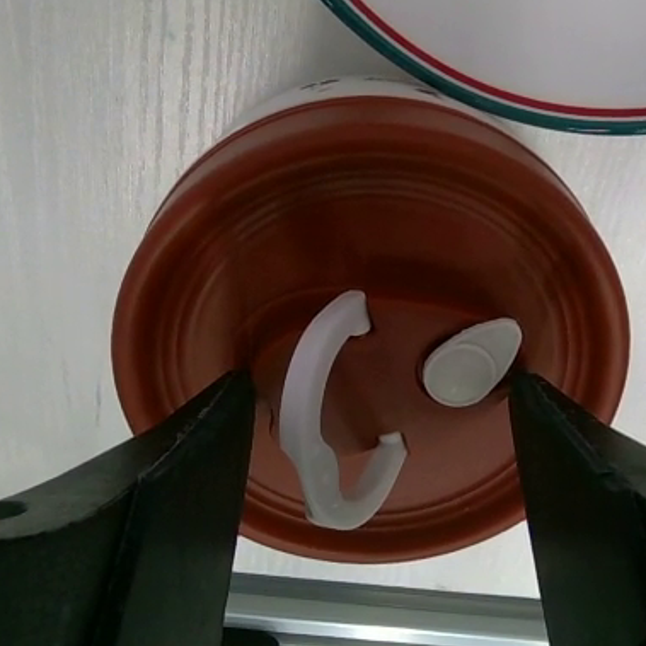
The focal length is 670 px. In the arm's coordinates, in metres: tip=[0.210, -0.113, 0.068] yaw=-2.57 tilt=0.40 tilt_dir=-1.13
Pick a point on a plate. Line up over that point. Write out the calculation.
Plate: at (582, 11)
Spot straight below the gripper: (387, 392)
Gap right in the image ≈ 0.049 m
Gap up in the image ≈ 0.077 m
Image right, in the arm's axes = (cos(yaw), sin(yaw)) = (cos(-2.57), sin(-2.57)) = (-0.841, -0.541)
Image up, in the arm's axes = (-sin(yaw), cos(yaw)) = (0.541, -0.841)
Move = gap right × image right + gap up × image up = 0.049 × (-0.841, -0.541) + 0.077 × (0.541, -0.841) = (0.000, -0.091) m
Target = tip + move = (0.210, -0.113) + (0.000, -0.091) = (0.210, -0.204) m
Distance to move = √(0.000² + (-0.091)²) = 0.091 m
Lined up already (within 0.02 m)? 0.091 ≥ 0.02, so no
